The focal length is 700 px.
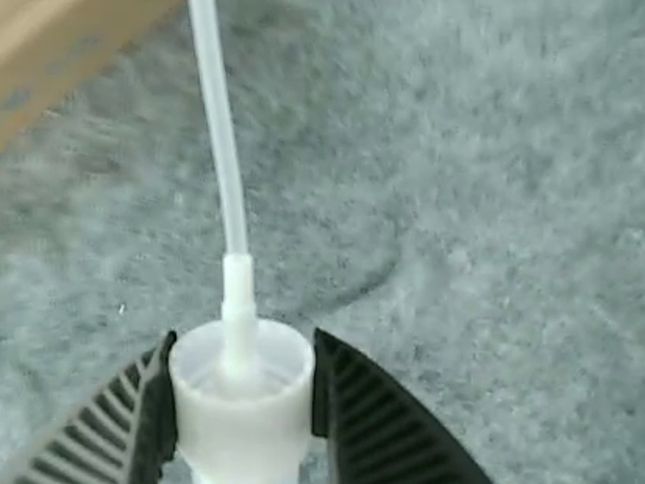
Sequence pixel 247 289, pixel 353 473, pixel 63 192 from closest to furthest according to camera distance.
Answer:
1. pixel 353 473
2. pixel 247 289
3. pixel 63 192

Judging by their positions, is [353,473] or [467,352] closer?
[353,473]

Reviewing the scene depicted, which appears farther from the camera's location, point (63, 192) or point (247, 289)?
point (63, 192)

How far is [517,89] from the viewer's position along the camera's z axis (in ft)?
0.680

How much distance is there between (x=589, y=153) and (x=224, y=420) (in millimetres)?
142

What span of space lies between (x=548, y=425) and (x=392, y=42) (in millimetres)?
120

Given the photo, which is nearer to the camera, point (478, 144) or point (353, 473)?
point (353, 473)

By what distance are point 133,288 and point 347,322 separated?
2.51 inches

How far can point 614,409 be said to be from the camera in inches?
8.30

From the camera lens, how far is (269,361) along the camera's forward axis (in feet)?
0.404

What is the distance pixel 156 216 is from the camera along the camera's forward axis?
8.00 inches

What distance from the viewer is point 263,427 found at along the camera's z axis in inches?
4.67

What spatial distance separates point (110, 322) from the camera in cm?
20.3

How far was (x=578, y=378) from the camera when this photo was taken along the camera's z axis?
21.0 centimetres

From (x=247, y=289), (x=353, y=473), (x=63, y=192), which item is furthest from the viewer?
(x=63, y=192)

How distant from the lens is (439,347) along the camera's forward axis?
0.682 feet

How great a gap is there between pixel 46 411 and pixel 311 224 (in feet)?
0.317

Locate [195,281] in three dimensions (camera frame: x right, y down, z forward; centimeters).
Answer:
(-3.7, 1.2, 20.4)

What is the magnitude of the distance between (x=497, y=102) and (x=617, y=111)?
34 millimetres

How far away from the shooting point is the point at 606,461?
211 mm

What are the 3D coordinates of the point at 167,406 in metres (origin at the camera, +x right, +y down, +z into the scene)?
(-0.027, 0.028, 0.119)

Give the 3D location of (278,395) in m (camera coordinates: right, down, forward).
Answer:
(-0.007, 0.026, 0.117)

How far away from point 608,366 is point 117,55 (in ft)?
0.551
